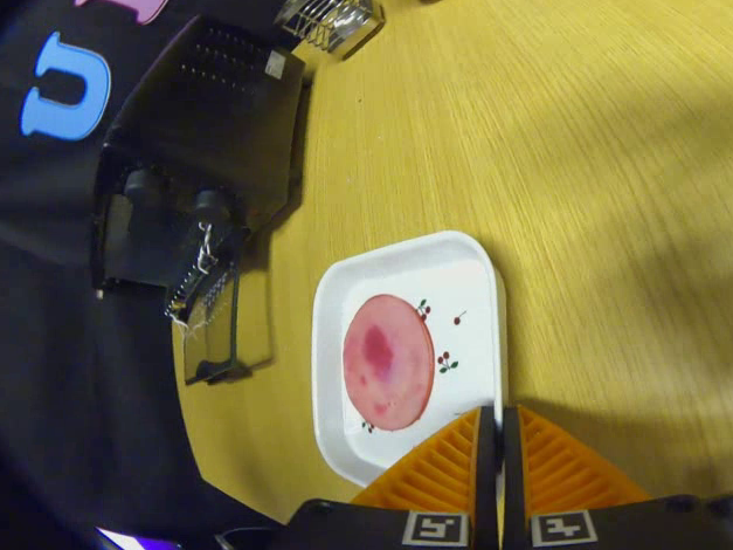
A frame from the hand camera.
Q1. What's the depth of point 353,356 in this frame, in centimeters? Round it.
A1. 25 centimeters

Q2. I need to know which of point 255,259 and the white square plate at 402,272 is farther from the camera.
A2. point 255,259

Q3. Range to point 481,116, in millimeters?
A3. 211 millimeters

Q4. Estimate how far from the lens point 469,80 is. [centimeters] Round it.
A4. 22 centimeters

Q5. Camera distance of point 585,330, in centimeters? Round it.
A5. 15 centimeters

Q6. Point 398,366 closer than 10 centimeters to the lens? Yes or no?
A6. no

